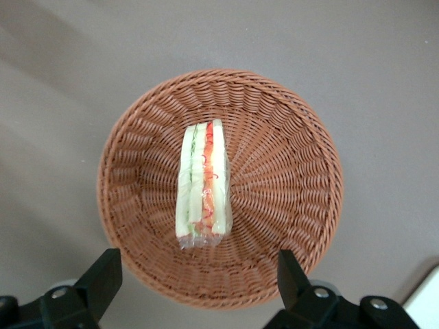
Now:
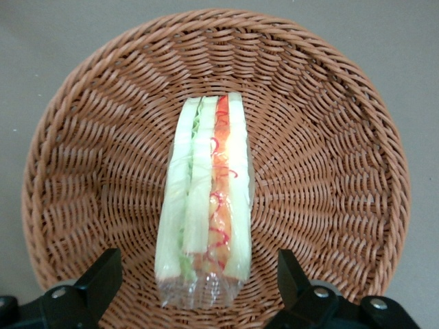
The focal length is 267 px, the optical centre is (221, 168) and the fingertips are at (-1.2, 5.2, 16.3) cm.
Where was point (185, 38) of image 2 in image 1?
[179, 91]
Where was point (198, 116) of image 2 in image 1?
[194, 139]
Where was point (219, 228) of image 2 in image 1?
[207, 209]
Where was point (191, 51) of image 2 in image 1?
[185, 97]
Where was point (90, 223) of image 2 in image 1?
[138, 214]
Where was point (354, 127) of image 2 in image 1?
[301, 130]
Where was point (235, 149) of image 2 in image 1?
[217, 160]
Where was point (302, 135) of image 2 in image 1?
[269, 139]
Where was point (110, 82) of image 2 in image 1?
[137, 126]
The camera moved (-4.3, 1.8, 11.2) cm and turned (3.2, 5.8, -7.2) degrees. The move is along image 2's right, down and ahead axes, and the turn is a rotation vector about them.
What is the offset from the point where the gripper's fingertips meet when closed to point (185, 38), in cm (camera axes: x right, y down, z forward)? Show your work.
In image 1: (179, 91)
Lens distortion: small
Corrected for the turn = (179, 91) rotated by (-3.2, -5.8, 7.2) degrees = (161, 99)
Parallax in y = 99 - 38 = 61 px
Pixels from centre = 99 - 168 = -69 px
Depth = (focal length × move down - pixels from centre × move ahead) / parallax = (267 × 1.8 - (-69) × 11.2) / 61 = (480.6 - (-772.8)) / 61 = 1253.4 / 61 = 20.5 cm
Right of the camera = (x - centre x) × depth / focal length = (185 - 221) × 20.5 / 267 = -2.8 cm
Down from the camera = (y - centre y) × depth / focal length = (38 - 168) × 20.5 / 267 = -10.0 cm
From the fingertips = (right, down, depth) - fingertips = (-2.8, -10.0, 20.5) - (-1.2, 5.2, 16.3) = (-1.6, -15.2, 4.2) cm
Between the fingers? no
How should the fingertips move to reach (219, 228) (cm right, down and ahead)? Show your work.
In image 1: (207, 209)
Lens distortion: small
Corrected for the turn = (207, 209) rotated by (-3.2, -5.8, 7.2) degrees = (173, 221)
Parallax in x = 173 - 219 = -46 px
Pixels from centre = 173 - 221 = -48 px
Depth = (focal length × move right - pixels from centre × move ahead) / parallax = (267 × (-4.3) - (-48) × 11.2) / (-46) = (-1148.1 - (-537.6)) / (-46) = -610.5 / (-46) = 13.3 cm
Right of the camera = (x - centre x) × depth / focal length = (219 - 221) × 13.3 / 267 = -0.1 cm
Down from the camera = (y - centre y) × depth / focal length = (228 - 168) × 13.3 / 267 = 3.0 cm
From the fingertips = (right, down, depth) - fingertips = (-0.1, 3.0, 13.3) - (-1.2, 5.2, 16.3) = (1.1, -2.2, -3.0) cm
Between the fingers? no
